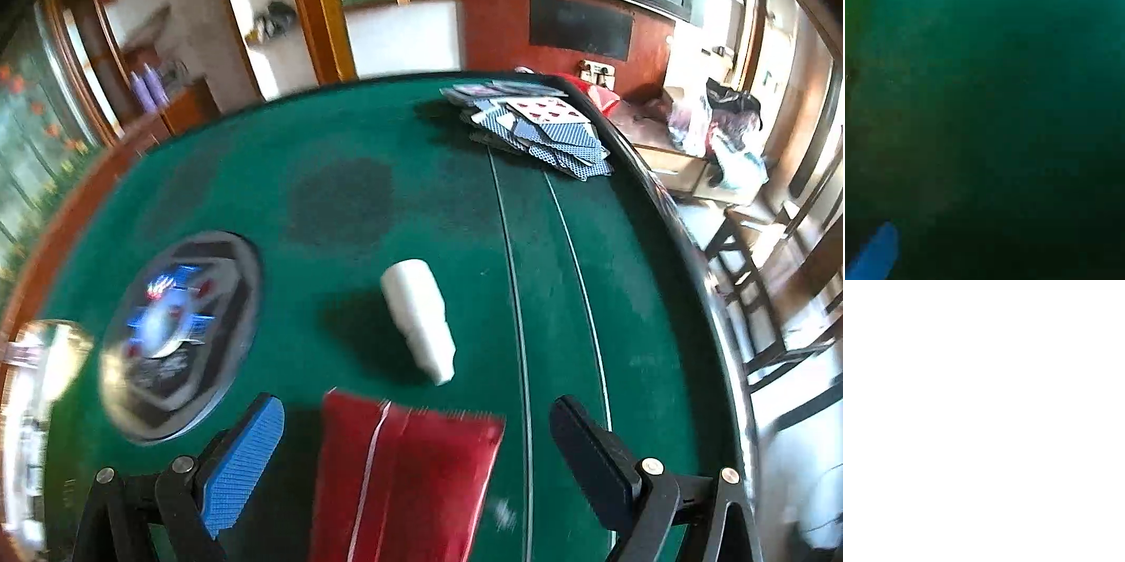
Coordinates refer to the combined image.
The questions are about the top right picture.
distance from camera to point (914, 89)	15.3 cm
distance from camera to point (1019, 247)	11.5 cm
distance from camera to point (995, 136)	13.6 cm
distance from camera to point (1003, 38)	15.9 cm
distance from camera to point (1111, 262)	10.7 cm
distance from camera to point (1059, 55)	14.9 cm
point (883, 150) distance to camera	14.1 cm
